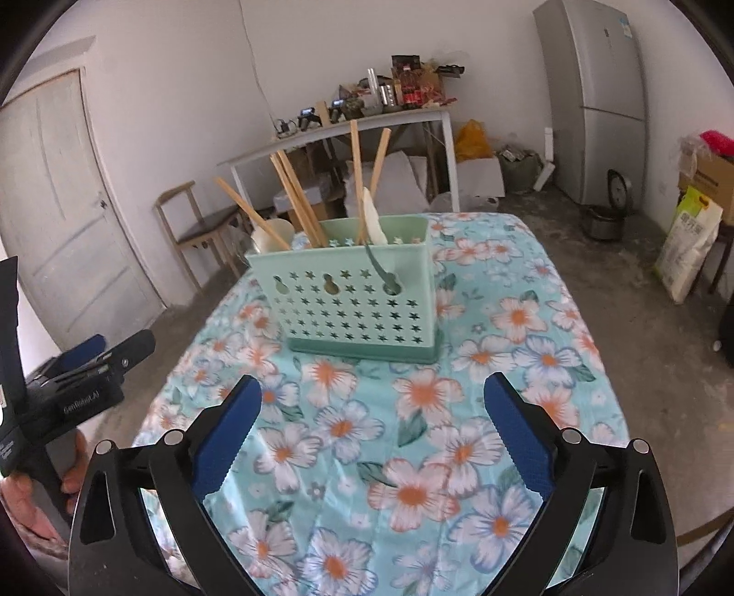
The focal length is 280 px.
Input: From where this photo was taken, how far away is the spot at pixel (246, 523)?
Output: ~0.17m
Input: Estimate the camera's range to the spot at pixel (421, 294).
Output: ~0.23m
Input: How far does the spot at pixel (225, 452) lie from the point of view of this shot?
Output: ~0.07m
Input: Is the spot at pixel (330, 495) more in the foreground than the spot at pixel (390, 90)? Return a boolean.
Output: true
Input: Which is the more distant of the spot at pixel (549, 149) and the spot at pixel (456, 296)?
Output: the spot at pixel (549, 149)
